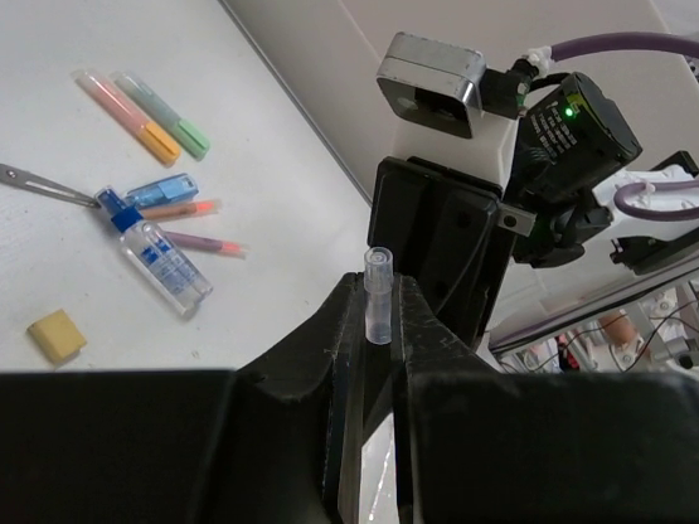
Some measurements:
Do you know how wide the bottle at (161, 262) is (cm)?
3.7
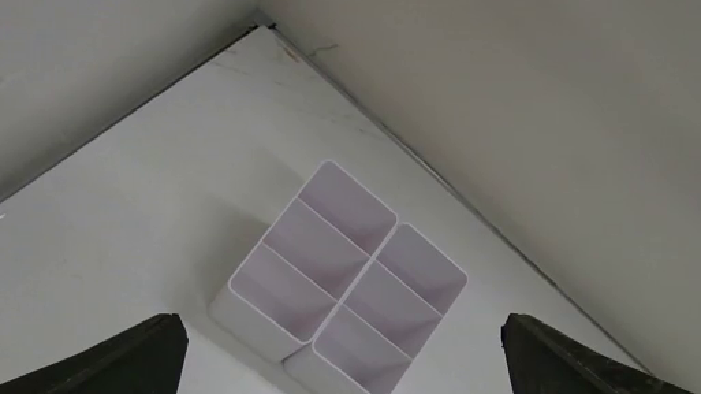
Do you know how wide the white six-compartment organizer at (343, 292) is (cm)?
19.8
